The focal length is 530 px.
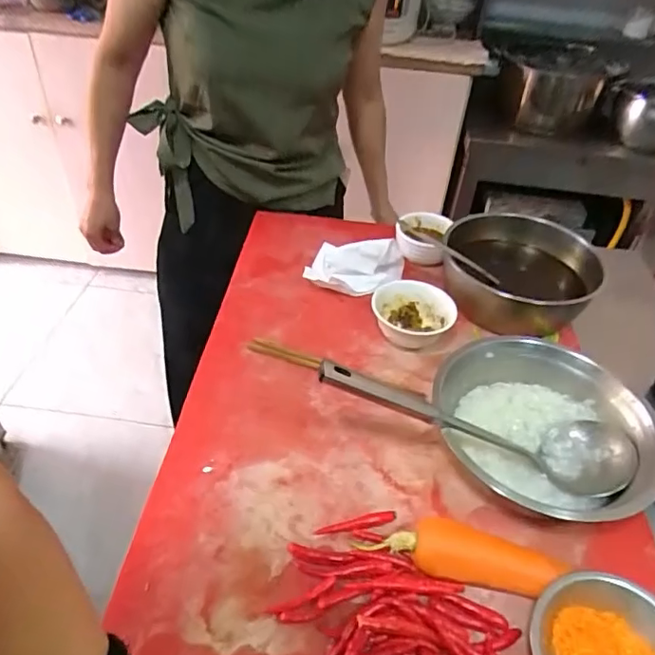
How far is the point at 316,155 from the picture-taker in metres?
0.904

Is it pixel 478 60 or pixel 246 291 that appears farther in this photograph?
pixel 478 60

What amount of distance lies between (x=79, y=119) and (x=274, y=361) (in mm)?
1307

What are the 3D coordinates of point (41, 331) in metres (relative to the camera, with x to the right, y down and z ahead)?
(-1.104, 0.016, 2.051)

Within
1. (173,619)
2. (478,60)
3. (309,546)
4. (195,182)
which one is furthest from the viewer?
(478,60)

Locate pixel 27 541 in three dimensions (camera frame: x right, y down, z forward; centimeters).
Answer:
(-17.4, 12.4, 30.8)

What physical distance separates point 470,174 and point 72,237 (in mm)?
1385

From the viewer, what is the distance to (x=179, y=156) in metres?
0.920

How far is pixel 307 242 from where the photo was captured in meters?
0.898

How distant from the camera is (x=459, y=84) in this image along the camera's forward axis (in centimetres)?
155.4

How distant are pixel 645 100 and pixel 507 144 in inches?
15.40

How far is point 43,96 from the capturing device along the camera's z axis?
5.074ft

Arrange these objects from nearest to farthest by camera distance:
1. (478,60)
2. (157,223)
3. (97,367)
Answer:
(478,60), (157,223), (97,367)

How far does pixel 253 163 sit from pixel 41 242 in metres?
1.380

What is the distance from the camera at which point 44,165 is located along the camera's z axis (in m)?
1.719

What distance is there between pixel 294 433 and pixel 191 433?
4.47 inches

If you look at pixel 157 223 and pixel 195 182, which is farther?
pixel 157 223

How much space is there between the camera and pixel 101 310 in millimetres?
2000

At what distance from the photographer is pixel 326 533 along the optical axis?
0.515 metres

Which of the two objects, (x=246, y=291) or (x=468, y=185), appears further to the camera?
(x=468, y=185)

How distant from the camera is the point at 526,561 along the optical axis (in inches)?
18.55

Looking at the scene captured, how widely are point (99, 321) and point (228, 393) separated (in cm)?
156.2

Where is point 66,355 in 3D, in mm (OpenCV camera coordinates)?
(-997, 107, 2035)
